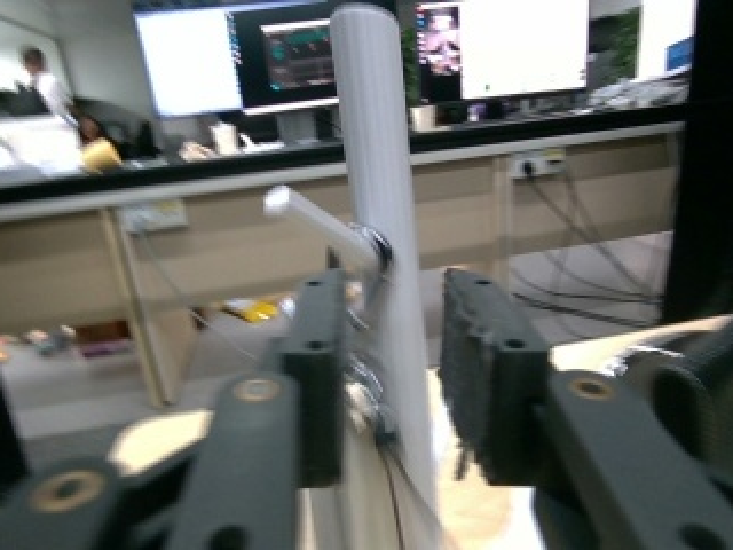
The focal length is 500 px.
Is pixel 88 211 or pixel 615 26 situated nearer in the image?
pixel 88 211

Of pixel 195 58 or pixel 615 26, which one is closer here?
pixel 615 26

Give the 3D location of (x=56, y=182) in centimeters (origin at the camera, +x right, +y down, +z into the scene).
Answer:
(-66.1, -19.7, 103.6)

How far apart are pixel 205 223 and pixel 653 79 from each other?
146.4 centimetres

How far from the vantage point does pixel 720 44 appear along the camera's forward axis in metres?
1.027

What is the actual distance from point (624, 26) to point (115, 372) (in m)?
2.483

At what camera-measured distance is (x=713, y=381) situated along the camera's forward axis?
0.567 ft

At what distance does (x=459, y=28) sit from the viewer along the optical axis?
1600mm

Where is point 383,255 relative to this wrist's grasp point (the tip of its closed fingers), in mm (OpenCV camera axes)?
(-2, -13, 25)

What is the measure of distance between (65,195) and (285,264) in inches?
26.04

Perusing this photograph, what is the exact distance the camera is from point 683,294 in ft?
4.276

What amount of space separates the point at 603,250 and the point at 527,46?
0.715 meters

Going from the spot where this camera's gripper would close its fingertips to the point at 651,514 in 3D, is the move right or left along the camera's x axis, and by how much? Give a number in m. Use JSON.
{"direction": "right", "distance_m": 0.022}

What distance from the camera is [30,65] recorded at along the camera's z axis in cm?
361.7

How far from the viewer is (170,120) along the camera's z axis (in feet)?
11.980

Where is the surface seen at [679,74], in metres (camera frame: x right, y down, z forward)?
(0.956, -0.613, 1.533)

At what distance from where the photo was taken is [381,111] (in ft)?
0.465

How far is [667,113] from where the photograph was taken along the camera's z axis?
1.093 metres

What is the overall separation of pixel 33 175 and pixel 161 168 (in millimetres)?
805

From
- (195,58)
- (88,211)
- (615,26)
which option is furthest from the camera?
(195,58)

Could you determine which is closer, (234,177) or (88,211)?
(234,177)

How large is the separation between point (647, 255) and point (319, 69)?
1.264m

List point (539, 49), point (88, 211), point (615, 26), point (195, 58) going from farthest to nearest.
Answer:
1. point (195, 58)
2. point (615, 26)
3. point (539, 49)
4. point (88, 211)

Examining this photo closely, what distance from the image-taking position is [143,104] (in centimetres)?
383.2

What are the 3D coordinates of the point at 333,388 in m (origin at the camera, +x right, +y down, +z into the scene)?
(-0.005, 0.018, 0.077)

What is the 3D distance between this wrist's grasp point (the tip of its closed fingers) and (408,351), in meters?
0.040

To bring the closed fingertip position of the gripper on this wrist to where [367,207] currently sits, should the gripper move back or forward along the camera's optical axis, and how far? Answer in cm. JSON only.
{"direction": "forward", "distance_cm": 3.1}
